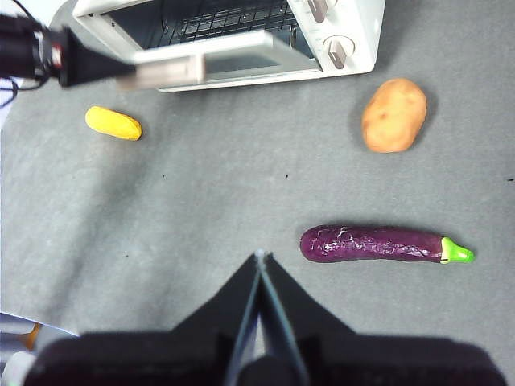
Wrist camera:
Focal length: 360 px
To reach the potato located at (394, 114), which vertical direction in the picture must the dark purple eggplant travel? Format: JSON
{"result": "up"}
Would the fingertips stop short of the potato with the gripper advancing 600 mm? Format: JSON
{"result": false}
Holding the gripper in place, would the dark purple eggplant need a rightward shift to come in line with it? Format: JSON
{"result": false}
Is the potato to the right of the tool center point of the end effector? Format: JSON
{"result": true}
